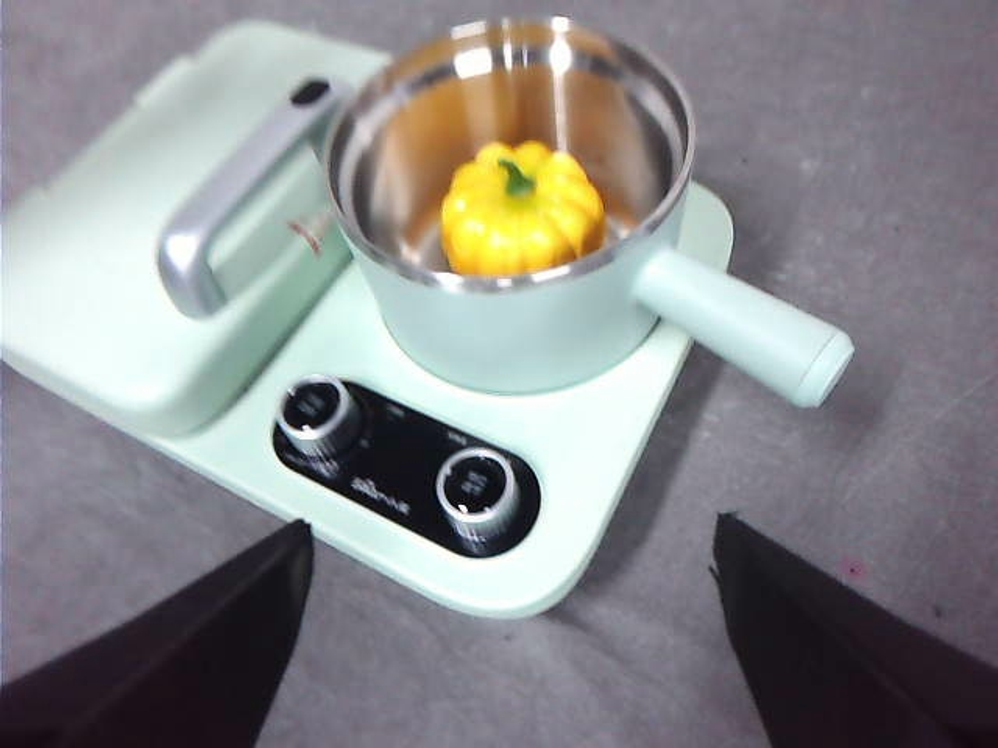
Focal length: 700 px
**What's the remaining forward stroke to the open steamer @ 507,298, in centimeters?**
15.6

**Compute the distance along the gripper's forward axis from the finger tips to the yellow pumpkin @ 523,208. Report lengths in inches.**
9.0

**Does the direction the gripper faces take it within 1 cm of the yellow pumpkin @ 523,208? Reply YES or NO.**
NO

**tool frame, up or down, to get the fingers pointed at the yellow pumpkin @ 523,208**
up

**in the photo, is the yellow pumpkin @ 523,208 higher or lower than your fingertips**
higher

